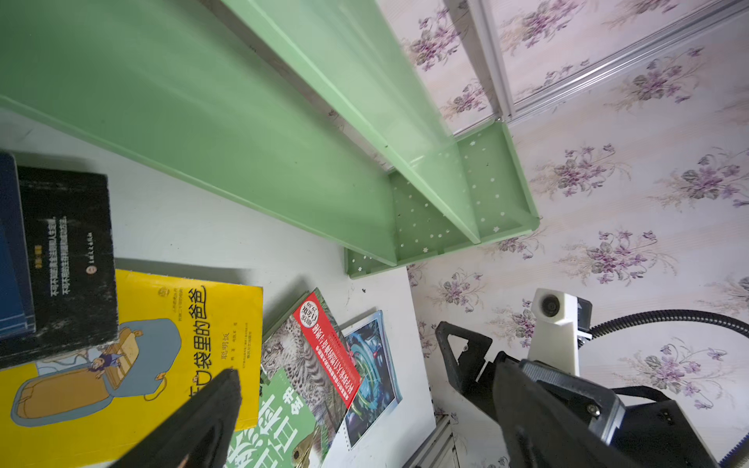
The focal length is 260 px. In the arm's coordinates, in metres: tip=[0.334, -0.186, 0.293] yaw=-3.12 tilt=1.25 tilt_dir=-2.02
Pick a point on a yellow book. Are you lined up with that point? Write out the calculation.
Yellow book: at (82, 403)
Going straight down, the gripper lands at: (127, 391)
Offset right in the picture ≈ -0.025 m
Offset up in the picture ≈ -0.008 m
Picture right, in the arm's axes = (cos(yaw), sin(yaw)) = (cos(-3.12), sin(-3.12)) = (-1.000, -0.022)
Picture up, in the arm's axes = (-sin(yaw), cos(yaw)) = (0.022, -1.000)
Move = offset right × picture right + offset up × picture up = -0.025 × (-1.000, -0.022) + (-0.008) × (0.022, -1.000) = (0.025, 0.009) m
Target = tip + move = (0.334, -0.186) + (0.025, 0.009) = (0.359, -0.177) m
Length of the move = √(0.025² + 0.009²) = 0.027 m
Lined up (within 0.02 m)? 0.027 ≥ 0.02, so no
